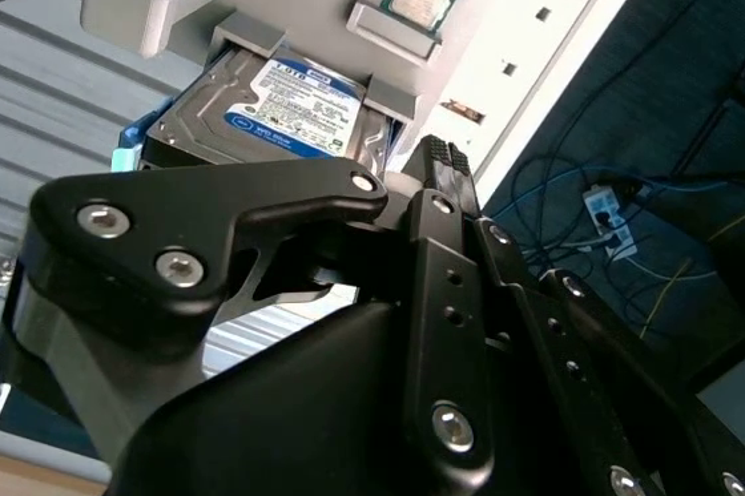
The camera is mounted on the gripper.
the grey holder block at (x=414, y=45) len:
5.7 cm
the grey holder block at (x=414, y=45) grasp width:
1.9 cm
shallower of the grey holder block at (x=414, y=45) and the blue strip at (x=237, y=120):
The blue strip
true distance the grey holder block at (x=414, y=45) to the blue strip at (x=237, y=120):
13.2 cm
